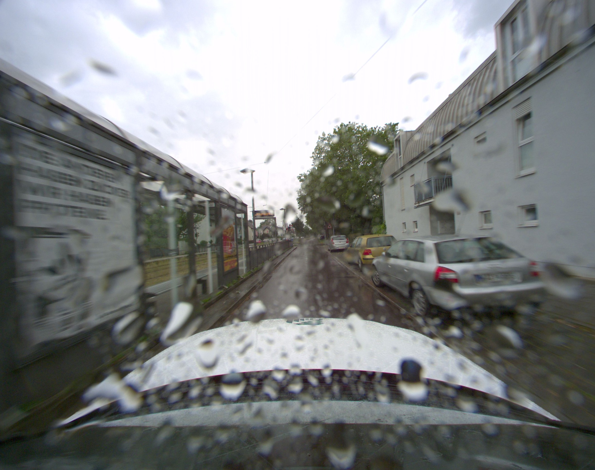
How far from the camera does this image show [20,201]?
2429 cm

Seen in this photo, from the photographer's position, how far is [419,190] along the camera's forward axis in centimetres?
1187

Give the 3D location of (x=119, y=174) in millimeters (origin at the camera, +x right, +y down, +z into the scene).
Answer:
(-2220, -712, 2710)

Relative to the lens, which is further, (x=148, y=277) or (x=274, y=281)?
(x=274, y=281)

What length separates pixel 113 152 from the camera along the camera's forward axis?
8.58ft

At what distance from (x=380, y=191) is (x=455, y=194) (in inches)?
501

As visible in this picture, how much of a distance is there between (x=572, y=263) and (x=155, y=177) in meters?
9.69

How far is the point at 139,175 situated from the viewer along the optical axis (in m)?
2.92

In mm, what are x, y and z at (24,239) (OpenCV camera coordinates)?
(-30756, 617, 24694)

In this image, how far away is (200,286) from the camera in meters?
4.72

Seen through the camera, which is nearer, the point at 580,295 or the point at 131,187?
the point at 131,187

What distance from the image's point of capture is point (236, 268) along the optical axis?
6821 mm

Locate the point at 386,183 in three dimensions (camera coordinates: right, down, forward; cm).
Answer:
(720, -418, 1880)

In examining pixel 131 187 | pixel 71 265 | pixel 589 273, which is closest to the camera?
pixel 131 187

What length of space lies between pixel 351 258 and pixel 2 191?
36.4 meters

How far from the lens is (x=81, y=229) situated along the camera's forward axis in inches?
975

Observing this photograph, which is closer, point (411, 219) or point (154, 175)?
point (154, 175)

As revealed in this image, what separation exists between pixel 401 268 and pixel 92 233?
113 ft

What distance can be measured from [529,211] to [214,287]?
31.9 feet

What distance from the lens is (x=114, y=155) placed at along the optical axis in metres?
2.64

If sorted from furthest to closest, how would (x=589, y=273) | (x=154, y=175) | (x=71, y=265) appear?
(x=71, y=265), (x=589, y=273), (x=154, y=175)

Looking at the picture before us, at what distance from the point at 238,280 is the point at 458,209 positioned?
32.5 ft

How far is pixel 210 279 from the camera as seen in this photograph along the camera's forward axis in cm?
510
